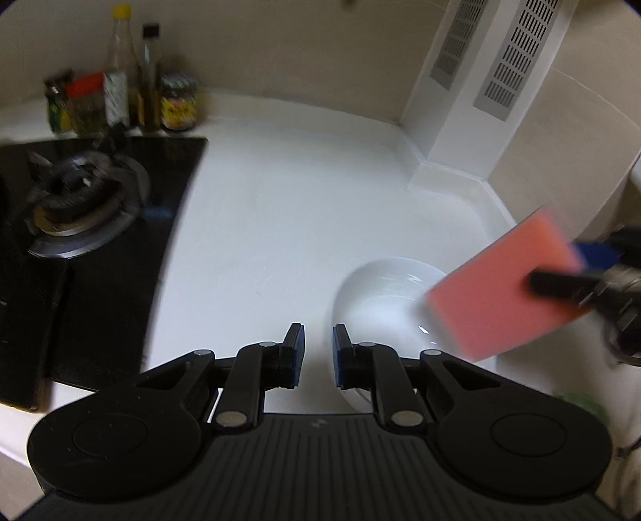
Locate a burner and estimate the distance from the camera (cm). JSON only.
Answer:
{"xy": [76, 209], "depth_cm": 25.2}

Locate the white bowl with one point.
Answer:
[376,296]

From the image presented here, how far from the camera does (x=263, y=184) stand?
414 millimetres

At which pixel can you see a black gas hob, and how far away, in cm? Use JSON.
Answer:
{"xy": [92, 224], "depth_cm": 26.2}

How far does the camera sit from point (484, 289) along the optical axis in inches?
8.05

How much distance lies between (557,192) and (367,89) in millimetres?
370

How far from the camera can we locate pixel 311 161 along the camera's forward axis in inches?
19.04

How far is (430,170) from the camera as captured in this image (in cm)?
47.4

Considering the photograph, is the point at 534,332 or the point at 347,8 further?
the point at 347,8

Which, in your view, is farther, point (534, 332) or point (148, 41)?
point (148, 41)

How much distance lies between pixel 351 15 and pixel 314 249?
384mm

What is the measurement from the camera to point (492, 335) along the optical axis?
0.203 m

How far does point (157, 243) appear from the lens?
1.000ft

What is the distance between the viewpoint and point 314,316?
315 mm

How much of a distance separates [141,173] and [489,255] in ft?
1.408

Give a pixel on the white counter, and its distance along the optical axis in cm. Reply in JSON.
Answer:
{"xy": [280, 224], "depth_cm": 37.9}

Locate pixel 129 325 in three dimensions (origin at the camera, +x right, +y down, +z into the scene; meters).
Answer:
(-0.184, 0.056, 0.243)

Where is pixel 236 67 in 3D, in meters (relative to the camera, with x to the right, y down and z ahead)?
(-0.136, -0.326, 0.398)

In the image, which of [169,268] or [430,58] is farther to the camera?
[430,58]

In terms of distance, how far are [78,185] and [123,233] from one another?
95mm

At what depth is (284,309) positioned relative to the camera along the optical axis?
30.9 centimetres

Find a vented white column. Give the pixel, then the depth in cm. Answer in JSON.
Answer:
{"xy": [480, 80], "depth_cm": 34.1}
